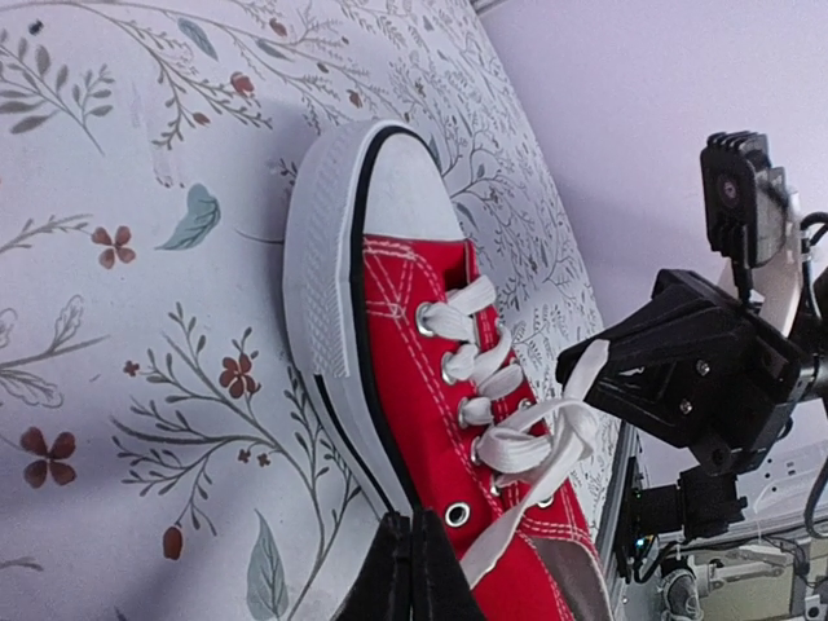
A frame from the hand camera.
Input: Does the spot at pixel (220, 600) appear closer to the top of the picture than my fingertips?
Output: no
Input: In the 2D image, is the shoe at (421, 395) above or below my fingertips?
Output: above
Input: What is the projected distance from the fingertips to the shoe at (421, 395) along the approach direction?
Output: 35mm
